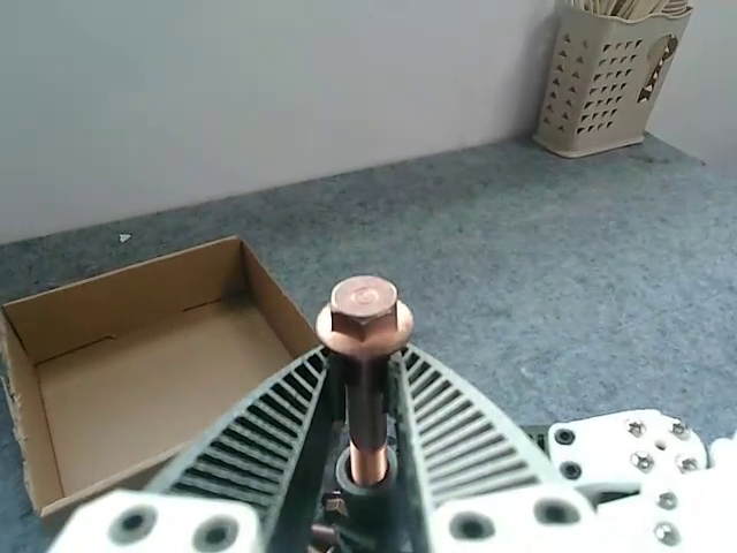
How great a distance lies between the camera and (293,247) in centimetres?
46.1

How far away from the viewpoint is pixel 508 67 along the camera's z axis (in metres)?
0.620

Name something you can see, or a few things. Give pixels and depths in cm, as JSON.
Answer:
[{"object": "cardboard box", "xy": [139, 369], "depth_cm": 34.0}, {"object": "black sleeve", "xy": [366, 491], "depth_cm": 14.0}, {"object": "copper bolt", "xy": [365, 315], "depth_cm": 10.9}, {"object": "beige perforated basket", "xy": [605, 75], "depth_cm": 62.6}]

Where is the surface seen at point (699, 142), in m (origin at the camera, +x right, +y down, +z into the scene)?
(0.602, -0.243, 0.948)

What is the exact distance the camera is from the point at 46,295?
31.4 centimetres

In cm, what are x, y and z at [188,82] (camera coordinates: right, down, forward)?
(-15.3, -16.4, 44.3)

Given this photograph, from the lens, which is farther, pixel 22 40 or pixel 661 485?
pixel 22 40

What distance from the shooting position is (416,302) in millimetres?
413

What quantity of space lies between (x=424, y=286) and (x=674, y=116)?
0.683 meters

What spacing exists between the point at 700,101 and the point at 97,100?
3.002 feet

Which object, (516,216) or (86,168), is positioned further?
(516,216)

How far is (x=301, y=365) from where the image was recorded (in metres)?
0.118

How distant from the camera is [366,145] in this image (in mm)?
574

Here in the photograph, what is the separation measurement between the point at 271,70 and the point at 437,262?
9.05 inches

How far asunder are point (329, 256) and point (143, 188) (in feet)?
0.594

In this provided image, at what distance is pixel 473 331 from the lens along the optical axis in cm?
39.3

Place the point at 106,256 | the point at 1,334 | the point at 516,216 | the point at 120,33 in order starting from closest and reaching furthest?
the point at 1,334
the point at 120,33
the point at 106,256
the point at 516,216

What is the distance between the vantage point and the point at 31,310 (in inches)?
12.33
